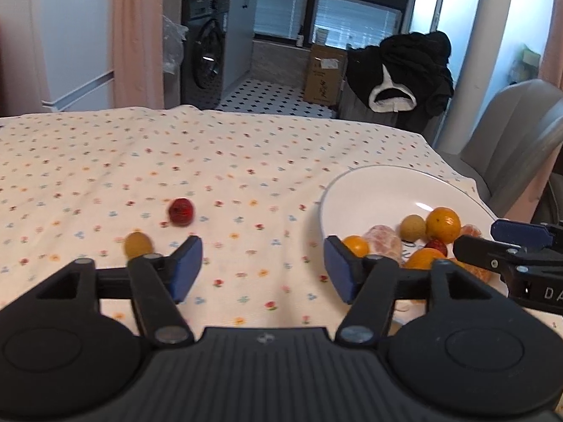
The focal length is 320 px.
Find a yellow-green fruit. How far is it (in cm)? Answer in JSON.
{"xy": [137, 244], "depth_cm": 22.5}
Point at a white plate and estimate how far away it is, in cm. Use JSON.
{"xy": [377, 189], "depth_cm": 31.4}
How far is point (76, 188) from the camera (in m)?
0.29
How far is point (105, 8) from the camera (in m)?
0.88
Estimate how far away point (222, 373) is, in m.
0.05
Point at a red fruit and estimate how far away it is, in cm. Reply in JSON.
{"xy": [181, 211], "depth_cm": 26.6}
